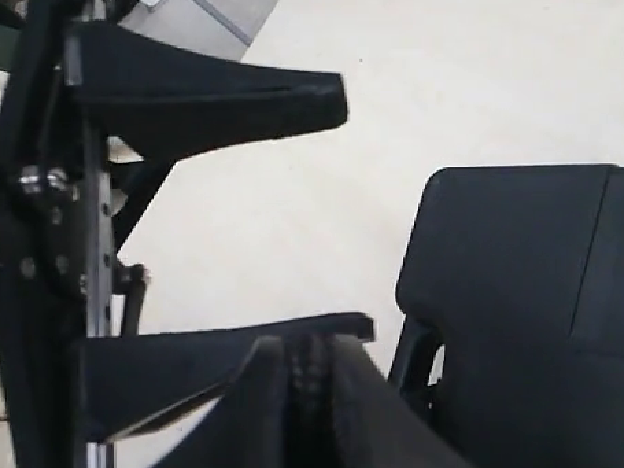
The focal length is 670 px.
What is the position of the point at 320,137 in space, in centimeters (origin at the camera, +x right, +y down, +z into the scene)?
(0.7, -8.1, 56.6)

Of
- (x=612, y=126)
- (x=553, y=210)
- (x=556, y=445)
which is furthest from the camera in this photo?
(x=612, y=126)

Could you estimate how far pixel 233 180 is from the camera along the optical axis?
0.631m

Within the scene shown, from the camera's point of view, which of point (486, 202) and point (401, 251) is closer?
point (486, 202)

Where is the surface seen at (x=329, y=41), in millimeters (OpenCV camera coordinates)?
(16, -174, 613)

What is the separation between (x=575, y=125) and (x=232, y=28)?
1.333 meters

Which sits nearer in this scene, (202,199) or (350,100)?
(350,100)

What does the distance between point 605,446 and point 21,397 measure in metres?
0.202

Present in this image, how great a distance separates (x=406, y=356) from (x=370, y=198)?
18.0cm

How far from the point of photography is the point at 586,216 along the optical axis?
29.3cm

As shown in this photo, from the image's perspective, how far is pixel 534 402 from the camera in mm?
278

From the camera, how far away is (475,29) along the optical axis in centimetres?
49.0

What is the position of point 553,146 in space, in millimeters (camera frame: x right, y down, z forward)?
(142, -52, 405)

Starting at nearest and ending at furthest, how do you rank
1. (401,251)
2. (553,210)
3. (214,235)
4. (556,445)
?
(556,445) < (553,210) < (401,251) < (214,235)

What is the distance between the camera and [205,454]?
0.076 m

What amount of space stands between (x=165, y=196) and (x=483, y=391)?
1.590 feet

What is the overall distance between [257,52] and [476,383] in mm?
490

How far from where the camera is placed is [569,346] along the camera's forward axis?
0.907 feet

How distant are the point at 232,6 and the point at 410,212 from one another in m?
2.425

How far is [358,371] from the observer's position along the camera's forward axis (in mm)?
102

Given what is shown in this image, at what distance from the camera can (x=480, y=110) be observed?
45.6cm

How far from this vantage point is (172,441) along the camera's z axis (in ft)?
1.760

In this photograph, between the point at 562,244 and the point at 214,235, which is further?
the point at 214,235
